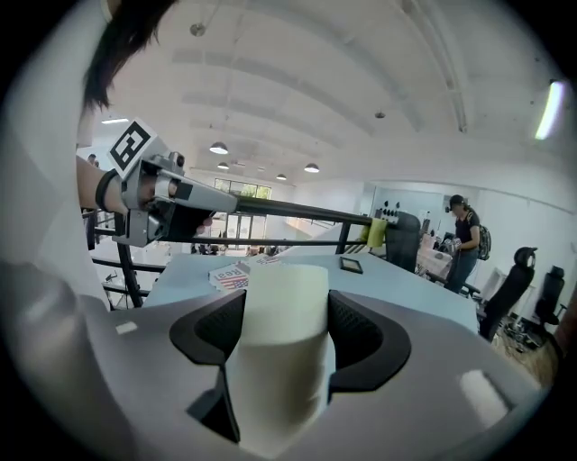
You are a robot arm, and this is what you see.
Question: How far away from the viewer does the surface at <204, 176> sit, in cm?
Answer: Approx. 572.2 cm.

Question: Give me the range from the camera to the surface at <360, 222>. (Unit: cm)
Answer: Approx. 102.2 cm.

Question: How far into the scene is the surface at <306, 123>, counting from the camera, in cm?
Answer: Approx. 354.6 cm.

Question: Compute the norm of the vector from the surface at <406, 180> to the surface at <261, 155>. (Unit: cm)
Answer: Approx. 583.5 cm.

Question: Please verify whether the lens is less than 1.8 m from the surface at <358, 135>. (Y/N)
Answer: N.

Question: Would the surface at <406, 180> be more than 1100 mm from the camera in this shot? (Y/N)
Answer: Y.

